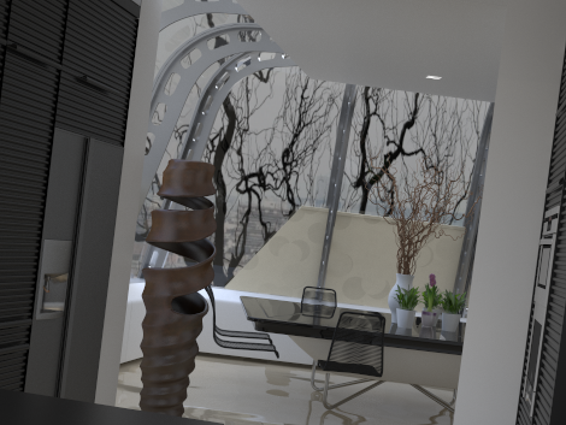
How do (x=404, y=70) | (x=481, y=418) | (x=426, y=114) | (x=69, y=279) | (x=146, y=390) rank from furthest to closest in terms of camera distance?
1. (x=426, y=114)
2. (x=404, y=70)
3. (x=146, y=390)
4. (x=69, y=279)
5. (x=481, y=418)

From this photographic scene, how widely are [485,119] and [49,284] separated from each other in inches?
275

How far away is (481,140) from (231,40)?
3242 millimetres

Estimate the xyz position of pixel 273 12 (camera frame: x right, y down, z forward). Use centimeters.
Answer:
(-6, -135, 733)

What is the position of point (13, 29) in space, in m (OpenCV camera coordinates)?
(-1.18, -0.80, 4.68)

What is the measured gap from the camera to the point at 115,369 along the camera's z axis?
6516 mm

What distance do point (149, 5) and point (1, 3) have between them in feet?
6.42

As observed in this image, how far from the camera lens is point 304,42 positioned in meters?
8.33

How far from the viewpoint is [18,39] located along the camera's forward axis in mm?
4736

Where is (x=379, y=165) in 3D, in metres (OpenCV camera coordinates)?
(1.05, -0.50, 11.64)

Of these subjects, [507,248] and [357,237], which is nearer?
[507,248]

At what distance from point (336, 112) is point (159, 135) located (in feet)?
7.72

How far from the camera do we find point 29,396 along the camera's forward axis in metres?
3.09

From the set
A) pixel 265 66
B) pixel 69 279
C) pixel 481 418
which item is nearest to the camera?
pixel 481 418

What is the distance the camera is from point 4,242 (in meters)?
4.79

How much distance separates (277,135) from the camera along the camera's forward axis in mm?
11517

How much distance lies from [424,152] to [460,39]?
13.7ft

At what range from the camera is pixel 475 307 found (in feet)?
16.0

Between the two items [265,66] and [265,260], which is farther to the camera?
[265,260]

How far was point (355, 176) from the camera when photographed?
11662 mm

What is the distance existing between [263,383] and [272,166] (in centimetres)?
267

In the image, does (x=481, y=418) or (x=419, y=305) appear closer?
(x=481, y=418)

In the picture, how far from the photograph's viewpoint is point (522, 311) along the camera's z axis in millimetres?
4841
